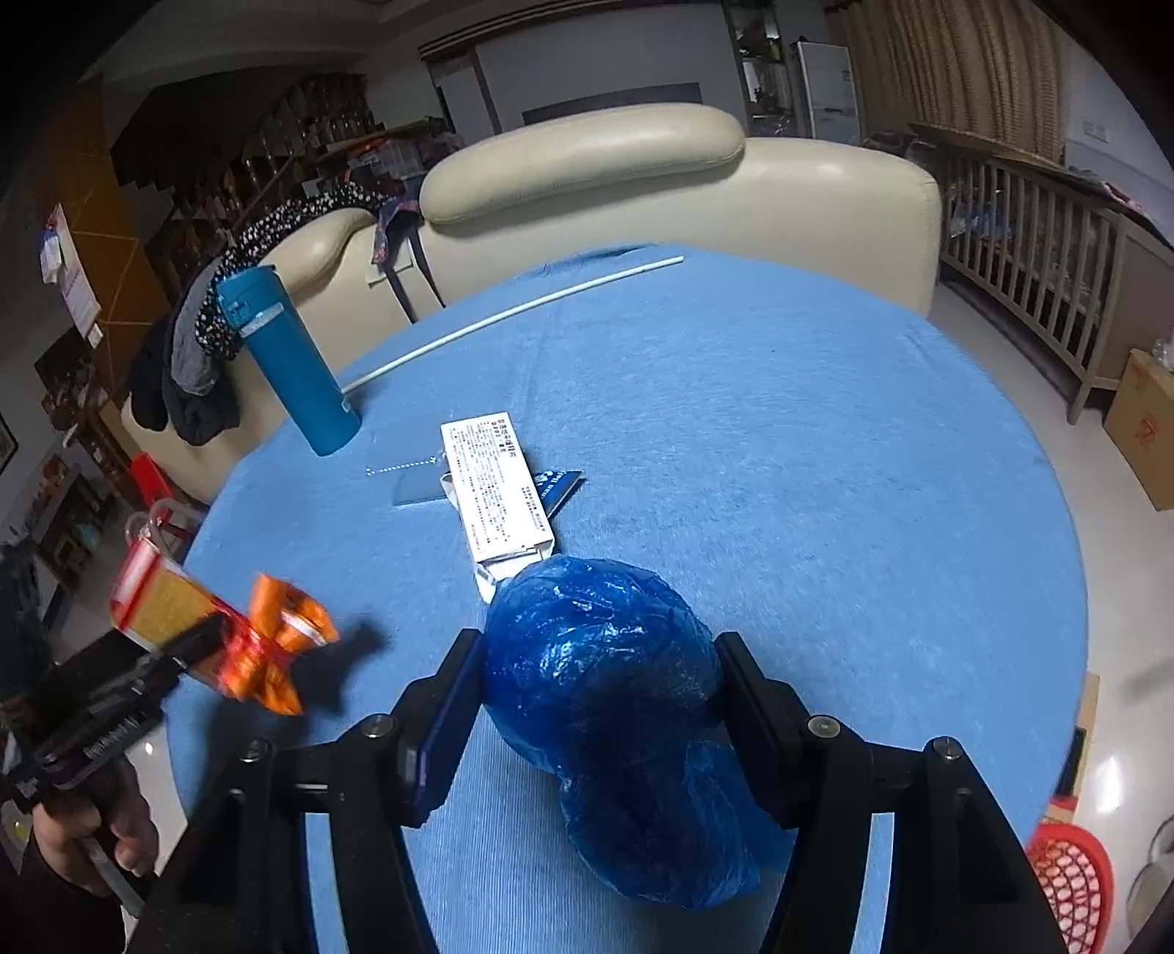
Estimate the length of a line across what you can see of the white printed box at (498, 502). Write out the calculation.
Actual size ~ 4.7 cm
Opposite edges: (459, 515), (536, 490)
Size in the image = sqrt((536 - 459)**2 + (515 - 490)**2) = 81 px
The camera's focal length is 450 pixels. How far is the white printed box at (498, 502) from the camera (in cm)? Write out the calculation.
Depth = focal length * actual size / size in the image = 450 * 4.7 / 81 = 26.1 cm
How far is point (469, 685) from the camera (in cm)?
10.0
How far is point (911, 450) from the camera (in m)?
0.26
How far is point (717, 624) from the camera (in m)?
0.22
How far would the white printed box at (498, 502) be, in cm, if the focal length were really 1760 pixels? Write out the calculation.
Depth = focal length * actual size / size in the image = 1760 * 4.7 / 81 = 102.1 cm
